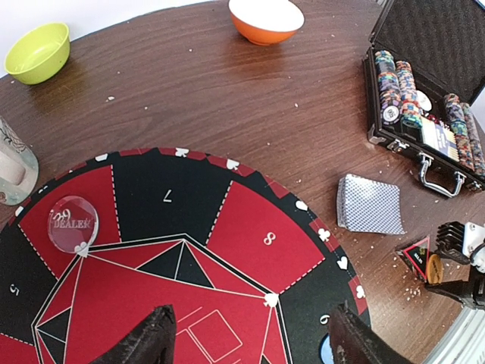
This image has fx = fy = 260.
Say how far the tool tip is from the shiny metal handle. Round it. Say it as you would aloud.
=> thirty-seven centimetres
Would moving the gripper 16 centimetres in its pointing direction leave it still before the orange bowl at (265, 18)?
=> yep
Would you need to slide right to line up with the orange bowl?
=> yep
